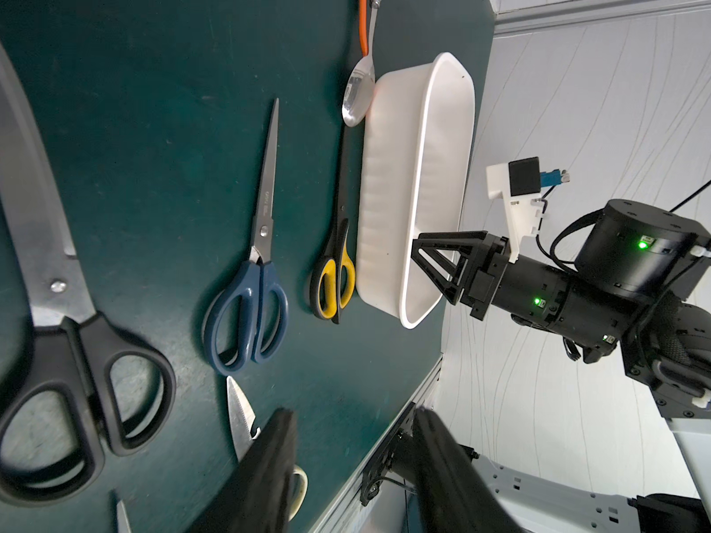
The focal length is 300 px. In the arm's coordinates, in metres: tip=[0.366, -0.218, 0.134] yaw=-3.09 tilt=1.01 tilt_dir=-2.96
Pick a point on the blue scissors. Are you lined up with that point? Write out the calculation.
Blue scissors: at (255, 282)
Going straight down, the gripper lands at: (159, 316)
Offset right in the picture ~ 0.053 m
Offset up in the picture ~ 0.000 m
Picture right, in the arm's axes = (cos(yaw), sin(yaw)) = (cos(-3.09), sin(-3.09)) = (-0.999, -0.052)
Picture up, in the arm's axes = (-sin(yaw), cos(yaw)) = (0.052, -0.999)
Move = offset right * picture right + offset up * picture up = 0.053 * (-0.999, -0.052) + 0.000 * (0.052, -0.999) = (-0.053, -0.003) m
New position = tip + move = (0.366, -0.218) + (-0.053, -0.003) = (0.313, -0.221) m
Length of the move = sqrt((-0.053)**2 + (-0.003)**2) = 0.053 m
Lined up (within 0.02 m)? 0.053 >= 0.02, so no
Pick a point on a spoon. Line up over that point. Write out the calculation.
Spoon: at (362, 78)
Going straight down, the gripper lands at: (159, 316)
Offset right in the picture ~ 0.178 m
Offset up in the picture ~ 0.124 m
Picture right, in the arm's axes = (cos(yaw), sin(yaw)) = (cos(-3.09), sin(-3.09)) = (-0.999, -0.052)
Picture up, in the arm's axes = (-sin(yaw), cos(yaw)) = (0.052, -0.999)
Move = offset right * picture right + offset up * picture up = 0.178 * (-0.999, -0.052) + 0.124 * (0.052, -0.999) = (-0.171, -0.133) m
New position = tip + move = (0.366, -0.218) + (-0.171, -0.133) = (0.195, -0.351) m
Length of the move = sqrt((-0.171)**2 + (-0.133)**2) = 0.217 m
Already lined up (within 0.02 m)? 0.217 >= 0.02, so no
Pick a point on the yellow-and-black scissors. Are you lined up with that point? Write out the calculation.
Yellow-and-black scissors: at (329, 295)
Going straight down, the gripper lands at: (159, 316)
Offset right in the picture ~ 0.131 m
Offset up in the picture ~ -0.043 m, ignoring height (the point only appears above the landing spot because of the viewpoint)
Picture right, in the arm's axes = (cos(yaw), sin(yaw)) = (cos(-3.09), sin(-3.09)) = (-0.999, -0.052)
Picture up, in the arm's axes = (-sin(yaw), cos(yaw)) = (0.052, -0.999)
Move = offset right * picture right + offset up * picture up = 0.131 * (-0.999, -0.052) + (-0.043) * (0.052, -0.999) = (-0.133, 0.036) m
New position = tip + move = (0.366, -0.218) + (-0.133, 0.036) = (0.233, -0.182) m
Length of the move = sqrt((-0.133)**2 + 0.036**2) = 0.138 m
Lined up (within 0.02 m)? 0.138 >= 0.02, so no
